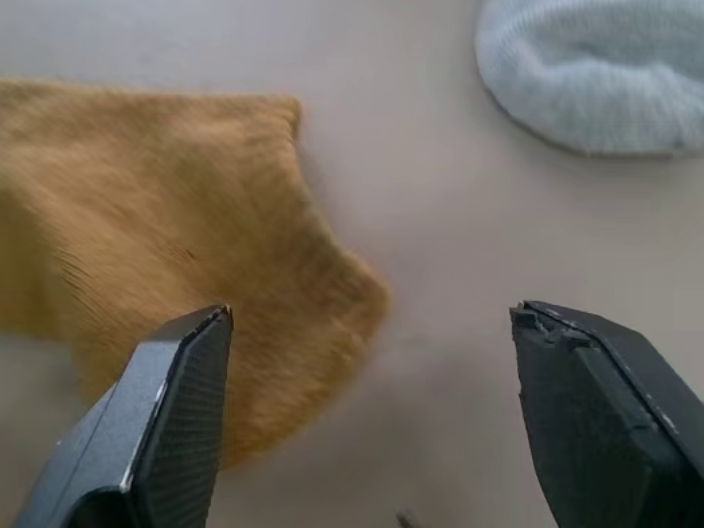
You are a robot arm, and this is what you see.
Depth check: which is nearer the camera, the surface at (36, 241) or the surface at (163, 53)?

The surface at (36, 241).

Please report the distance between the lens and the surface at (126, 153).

5.3 in.

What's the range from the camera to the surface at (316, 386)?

4.2 in.

